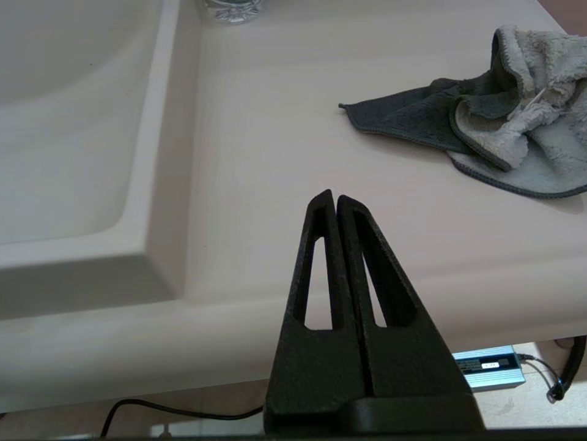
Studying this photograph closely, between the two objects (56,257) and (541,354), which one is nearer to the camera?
(56,257)

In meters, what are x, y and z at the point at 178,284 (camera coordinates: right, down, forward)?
(-0.072, 0.040, 0.250)

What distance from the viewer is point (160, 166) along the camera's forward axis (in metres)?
0.25

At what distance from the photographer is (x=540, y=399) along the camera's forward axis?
3.048 feet

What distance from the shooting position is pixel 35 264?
21.4cm

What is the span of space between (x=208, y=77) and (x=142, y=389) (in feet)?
0.90

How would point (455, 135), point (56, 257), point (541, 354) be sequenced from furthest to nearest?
point (541, 354), point (455, 135), point (56, 257)

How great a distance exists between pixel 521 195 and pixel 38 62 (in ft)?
1.59

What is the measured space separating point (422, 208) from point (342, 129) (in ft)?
0.32

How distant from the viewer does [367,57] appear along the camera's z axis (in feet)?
1.24

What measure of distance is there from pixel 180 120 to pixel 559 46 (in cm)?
28.2

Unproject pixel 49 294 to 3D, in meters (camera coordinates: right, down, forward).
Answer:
(-0.145, 0.044, 0.237)

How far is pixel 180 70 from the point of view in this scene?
321 millimetres

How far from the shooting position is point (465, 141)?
0.29 meters

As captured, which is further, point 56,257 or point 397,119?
point 397,119

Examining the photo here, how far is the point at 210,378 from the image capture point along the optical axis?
0.26 metres

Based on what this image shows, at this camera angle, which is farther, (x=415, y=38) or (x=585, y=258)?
(x=415, y=38)

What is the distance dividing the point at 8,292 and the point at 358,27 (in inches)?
14.94

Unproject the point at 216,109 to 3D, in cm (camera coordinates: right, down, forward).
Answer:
(-6.9, -9.8, 35.1)

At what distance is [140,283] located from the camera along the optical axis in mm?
234

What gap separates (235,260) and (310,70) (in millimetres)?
207

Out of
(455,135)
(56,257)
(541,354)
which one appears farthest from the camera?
(541,354)

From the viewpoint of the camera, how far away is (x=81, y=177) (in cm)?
35.7
